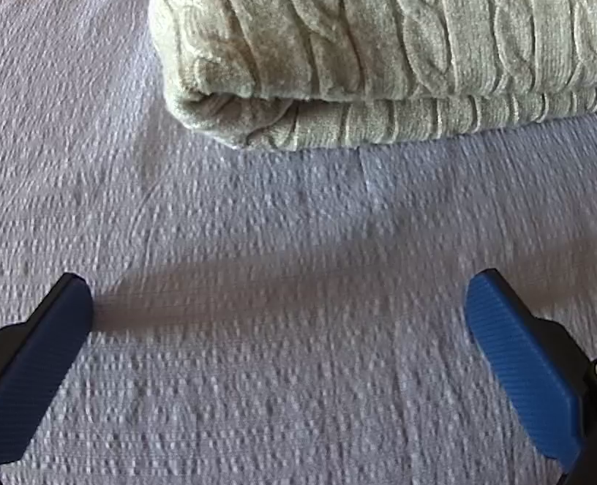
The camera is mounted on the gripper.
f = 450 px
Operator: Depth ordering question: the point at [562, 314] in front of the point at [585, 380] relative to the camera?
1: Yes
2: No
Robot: 2
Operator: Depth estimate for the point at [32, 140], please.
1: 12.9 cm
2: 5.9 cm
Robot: 1
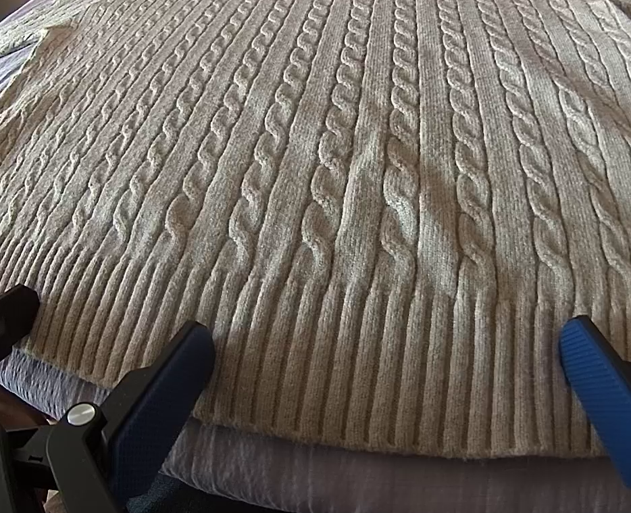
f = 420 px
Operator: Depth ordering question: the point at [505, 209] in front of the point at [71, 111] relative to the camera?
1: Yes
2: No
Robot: 1
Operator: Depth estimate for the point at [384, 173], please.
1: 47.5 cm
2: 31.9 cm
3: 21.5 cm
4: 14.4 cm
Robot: 4
